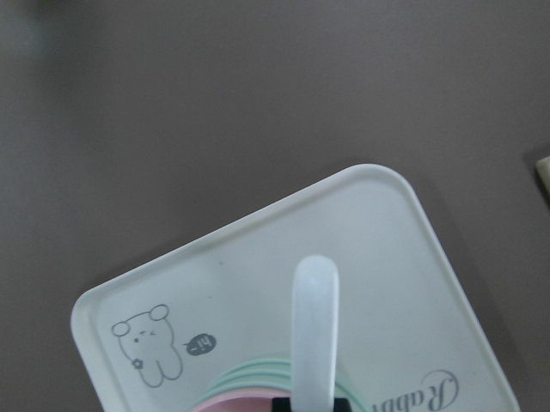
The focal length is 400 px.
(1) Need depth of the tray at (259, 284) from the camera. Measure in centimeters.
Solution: Approximately 30.8cm.
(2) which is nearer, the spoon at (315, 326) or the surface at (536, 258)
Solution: Going with the spoon at (315, 326).
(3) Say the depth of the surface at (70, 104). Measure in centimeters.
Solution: It's about 34.8cm away.
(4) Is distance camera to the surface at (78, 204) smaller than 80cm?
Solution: yes
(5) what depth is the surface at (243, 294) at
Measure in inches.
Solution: Depth: 12.3in.
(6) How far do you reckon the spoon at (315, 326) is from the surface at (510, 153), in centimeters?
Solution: Around 18.3cm, point to point.
